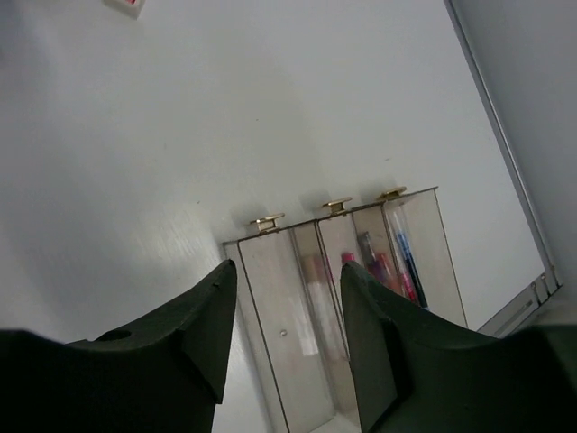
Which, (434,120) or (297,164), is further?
(434,120)

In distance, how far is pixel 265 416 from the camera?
1.197 ft

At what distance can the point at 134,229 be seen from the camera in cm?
33.0

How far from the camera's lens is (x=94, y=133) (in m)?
0.324

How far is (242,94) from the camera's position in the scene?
38.6 centimetres

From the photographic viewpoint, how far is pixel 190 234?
0.351m

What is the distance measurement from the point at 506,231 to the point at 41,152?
0.597 metres

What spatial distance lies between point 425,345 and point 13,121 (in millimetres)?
371

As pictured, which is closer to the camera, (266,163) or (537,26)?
(266,163)

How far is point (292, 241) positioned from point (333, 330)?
0.366 feet

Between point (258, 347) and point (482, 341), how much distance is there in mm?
329

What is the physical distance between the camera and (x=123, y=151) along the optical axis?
0.333 metres

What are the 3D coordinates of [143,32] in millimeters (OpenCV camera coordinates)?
(-151, -187, 350)

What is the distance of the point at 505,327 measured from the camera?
0.539m

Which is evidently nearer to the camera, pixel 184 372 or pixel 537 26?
pixel 184 372

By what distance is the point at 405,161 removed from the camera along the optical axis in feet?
1.541

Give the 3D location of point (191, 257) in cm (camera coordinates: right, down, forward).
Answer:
(-10.2, 3.6, 34.9)

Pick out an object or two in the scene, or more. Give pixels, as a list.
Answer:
- clear divided box [271, 316]
